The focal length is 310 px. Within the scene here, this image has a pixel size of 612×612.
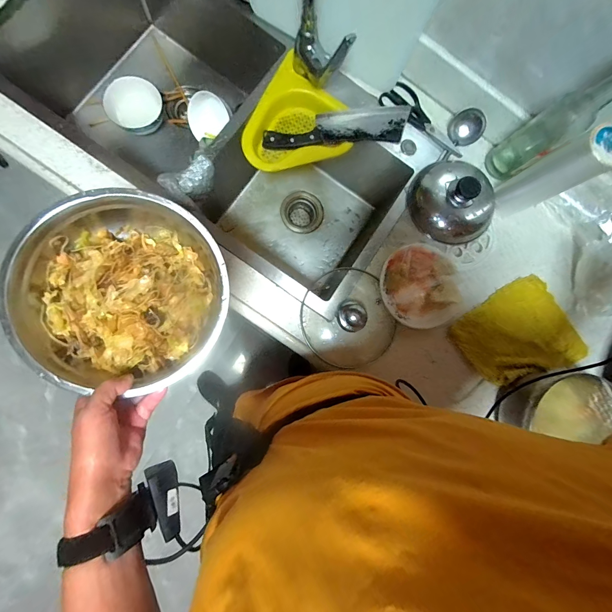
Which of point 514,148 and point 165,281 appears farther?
point 514,148

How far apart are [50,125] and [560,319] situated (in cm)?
104.2

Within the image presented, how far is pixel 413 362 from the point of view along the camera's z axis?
587 millimetres

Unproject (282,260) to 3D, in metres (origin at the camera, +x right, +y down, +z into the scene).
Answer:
(-0.062, -0.119, 0.795)

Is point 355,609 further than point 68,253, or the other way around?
point 68,253

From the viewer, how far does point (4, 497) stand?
1215 millimetres

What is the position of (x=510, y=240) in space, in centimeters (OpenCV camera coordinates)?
(43.1, -14.0, 65.2)

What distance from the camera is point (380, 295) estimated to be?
0.587 m

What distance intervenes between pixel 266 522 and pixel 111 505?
0.579 ft

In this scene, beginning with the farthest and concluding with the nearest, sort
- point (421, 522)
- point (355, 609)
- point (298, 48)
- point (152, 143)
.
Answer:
point (152, 143)
point (298, 48)
point (421, 522)
point (355, 609)

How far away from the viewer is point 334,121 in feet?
2.035

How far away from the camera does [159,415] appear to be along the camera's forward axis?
125.1cm

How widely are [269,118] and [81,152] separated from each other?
349 millimetres

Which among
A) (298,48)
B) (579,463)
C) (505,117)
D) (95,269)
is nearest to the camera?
(579,463)

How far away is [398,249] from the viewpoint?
0.603 m

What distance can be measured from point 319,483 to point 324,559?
0.149ft

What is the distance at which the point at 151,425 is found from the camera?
4.075 ft

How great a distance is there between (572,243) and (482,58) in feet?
1.379

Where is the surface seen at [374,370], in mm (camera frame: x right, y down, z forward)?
(126, 119, 578)

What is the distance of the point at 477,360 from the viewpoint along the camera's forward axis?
0.602 m

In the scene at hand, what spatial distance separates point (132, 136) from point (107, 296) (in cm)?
62.2

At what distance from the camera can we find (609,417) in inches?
20.39

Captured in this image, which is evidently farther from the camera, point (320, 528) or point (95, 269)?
point (95, 269)
